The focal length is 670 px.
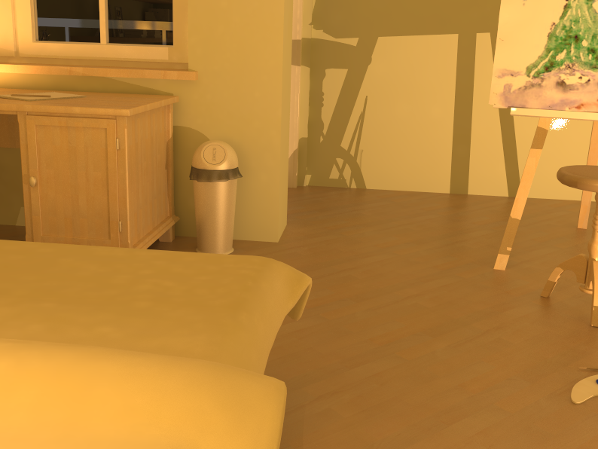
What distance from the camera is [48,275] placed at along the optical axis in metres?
1.63

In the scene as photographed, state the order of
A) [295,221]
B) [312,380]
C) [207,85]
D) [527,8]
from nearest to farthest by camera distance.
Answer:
[312,380] < [527,8] < [207,85] < [295,221]

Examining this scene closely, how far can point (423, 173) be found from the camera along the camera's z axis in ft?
15.2

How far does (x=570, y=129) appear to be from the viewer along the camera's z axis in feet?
14.5

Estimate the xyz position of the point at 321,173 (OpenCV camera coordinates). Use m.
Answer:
(0.16, -0.36, 4.71)

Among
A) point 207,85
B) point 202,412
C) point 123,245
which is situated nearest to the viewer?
point 202,412

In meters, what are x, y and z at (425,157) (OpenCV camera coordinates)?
(0.88, -0.46, 4.59)

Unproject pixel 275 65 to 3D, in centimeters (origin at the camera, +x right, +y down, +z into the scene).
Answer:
(-11, -76, 317)

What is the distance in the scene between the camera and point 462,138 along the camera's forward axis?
4532 mm

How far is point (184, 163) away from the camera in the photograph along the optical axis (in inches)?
132

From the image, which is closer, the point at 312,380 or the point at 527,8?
the point at 312,380

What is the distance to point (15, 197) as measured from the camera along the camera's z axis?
3.50 m

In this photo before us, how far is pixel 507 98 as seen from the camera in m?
2.98

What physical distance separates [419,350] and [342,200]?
2.16 metres

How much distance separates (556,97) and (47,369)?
8.26 ft

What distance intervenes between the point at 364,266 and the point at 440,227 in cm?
86

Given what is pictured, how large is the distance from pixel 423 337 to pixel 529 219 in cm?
194

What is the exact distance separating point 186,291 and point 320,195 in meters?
2.93

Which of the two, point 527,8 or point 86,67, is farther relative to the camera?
point 86,67

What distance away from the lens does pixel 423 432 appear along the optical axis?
179 cm

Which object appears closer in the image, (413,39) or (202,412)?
(202,412)

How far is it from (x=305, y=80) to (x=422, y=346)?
2.65 metres

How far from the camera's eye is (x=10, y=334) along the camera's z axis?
1.31 metres
